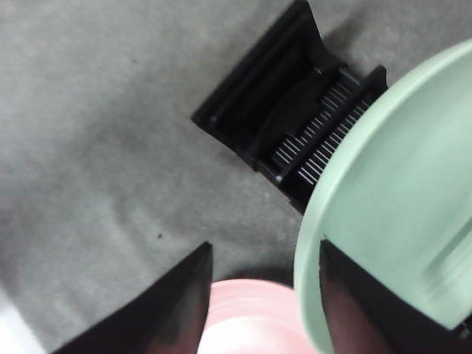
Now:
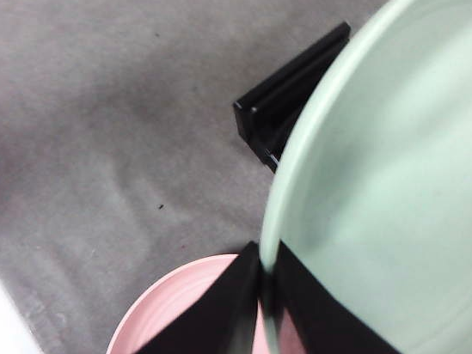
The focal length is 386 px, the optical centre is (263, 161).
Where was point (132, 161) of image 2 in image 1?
[128, 193]
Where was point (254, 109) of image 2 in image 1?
[213, 119]
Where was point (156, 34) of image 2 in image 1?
[134, 61]
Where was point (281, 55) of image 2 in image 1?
hidden
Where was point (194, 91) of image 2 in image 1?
[176, 109]
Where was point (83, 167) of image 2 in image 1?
[85, 209]
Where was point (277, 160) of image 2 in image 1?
[265, 166]
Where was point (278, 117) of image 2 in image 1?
[253, 118]
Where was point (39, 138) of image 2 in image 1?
[45, 188]
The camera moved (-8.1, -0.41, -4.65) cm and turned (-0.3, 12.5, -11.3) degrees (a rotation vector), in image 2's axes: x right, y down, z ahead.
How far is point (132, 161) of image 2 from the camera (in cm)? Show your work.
Match in image 1: (128, 193)
Lens distortion: small
Corrected for the turn = (128, 193) rotated by (0.3, -12.5, 11.3) degrees = (20, 155)
Shift in x = 20 - 132 = -112 px
Pixels from centre = 20 - 263 = -243 px
Depth = (focal length · move right - pixels from centre · move ahead) / shift = (386 · (-8.1) - (-243) · (-4.65)) / (-112) = (-3126.6 - 1129.95) / (-112) = -4256.55 / (-112) = 38.0 cm
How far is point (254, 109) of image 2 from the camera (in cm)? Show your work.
Match in image 1: (213, 119)
Lens distortion: small
Corrected for the turn = (213, 119) rotated by (0.3, -12.5, 11.3) degrees = (134, 97)
Shift in x = 134 - 254 = -120 px
Pixels from centre = 134 - 263 = -129 px
Depth = (focal length · move right - pixels from centre · move ahead) / shift = (386 · (-8.1) - (-129) · (-4.65)) / (-120) = (-3126.6 - 599.85) / (-120) = -3726.45 / (-120) = 31.1 cm
